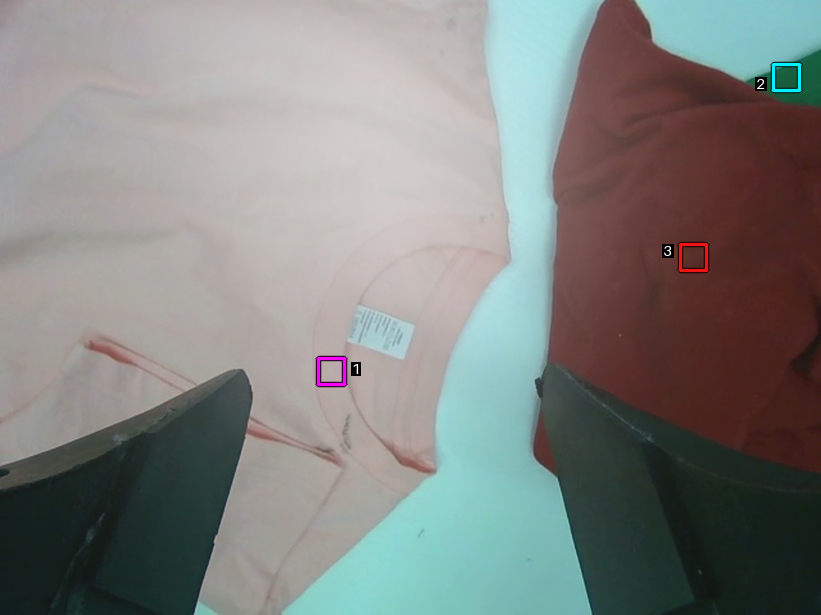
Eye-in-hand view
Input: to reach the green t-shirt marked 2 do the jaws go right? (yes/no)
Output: Yes
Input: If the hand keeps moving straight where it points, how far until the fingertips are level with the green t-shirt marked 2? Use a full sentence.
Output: The along-axis distance from the fingertips to the green t-shirt marked 2 works out to 216 mm.
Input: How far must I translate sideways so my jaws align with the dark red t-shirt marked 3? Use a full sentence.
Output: With respect to the gripper tips, the lateral displacement of the dark red t-shirt marked 3 is 168 mm right.
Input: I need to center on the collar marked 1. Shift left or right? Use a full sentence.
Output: In the photo, the collar marked 1 is found to the left of the gripper.
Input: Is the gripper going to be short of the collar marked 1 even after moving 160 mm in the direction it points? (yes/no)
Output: No
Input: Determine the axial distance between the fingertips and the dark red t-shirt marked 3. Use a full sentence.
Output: The dark red t-shirt marked 3 lies ahead of the gripper tips, along the gripper axis, by 129 mm.
